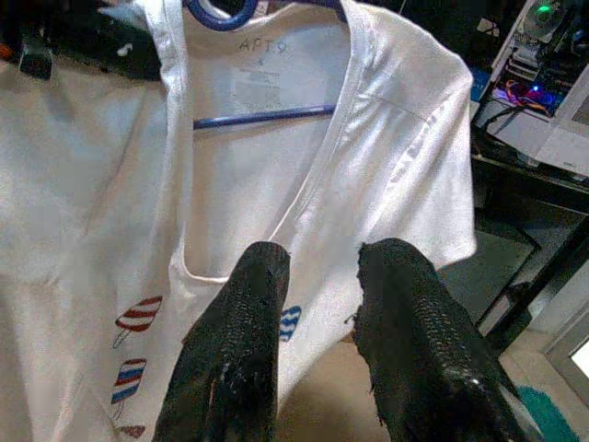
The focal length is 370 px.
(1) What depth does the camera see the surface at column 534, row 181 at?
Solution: around 35.9 inches
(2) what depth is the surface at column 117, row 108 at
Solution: around 9.2 inches
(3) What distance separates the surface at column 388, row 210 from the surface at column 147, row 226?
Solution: around 7.6 inches
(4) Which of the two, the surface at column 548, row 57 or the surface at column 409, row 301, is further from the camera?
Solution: the surface at column 548, row 57
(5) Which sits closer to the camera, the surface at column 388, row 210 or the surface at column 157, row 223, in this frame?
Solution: the surface at column 157, row 223
